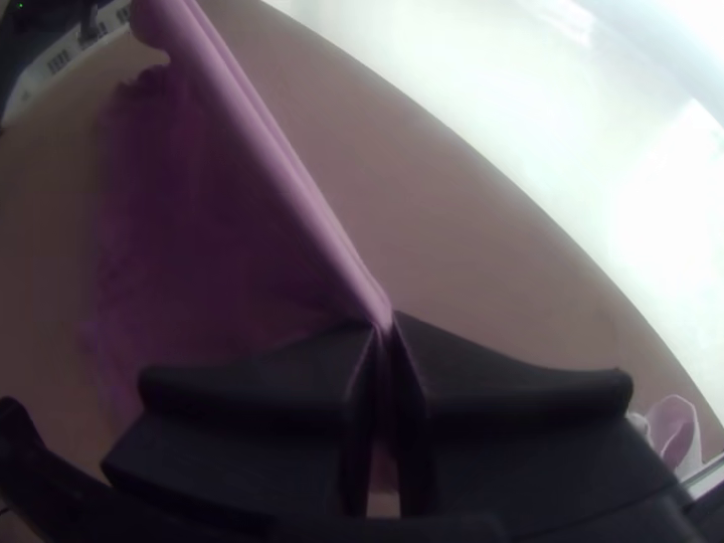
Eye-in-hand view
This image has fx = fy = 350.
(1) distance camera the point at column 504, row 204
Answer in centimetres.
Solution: 30.1 centimetres.
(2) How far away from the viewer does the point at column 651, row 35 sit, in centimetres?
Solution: 19.1 centimetres.
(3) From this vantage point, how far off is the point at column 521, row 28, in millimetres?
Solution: 315 millimetres.
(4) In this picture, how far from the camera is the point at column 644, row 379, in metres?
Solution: 0.240 metres.
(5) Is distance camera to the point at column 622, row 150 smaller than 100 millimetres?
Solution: No.
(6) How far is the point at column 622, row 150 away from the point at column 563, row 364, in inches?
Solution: 10.4 inches.
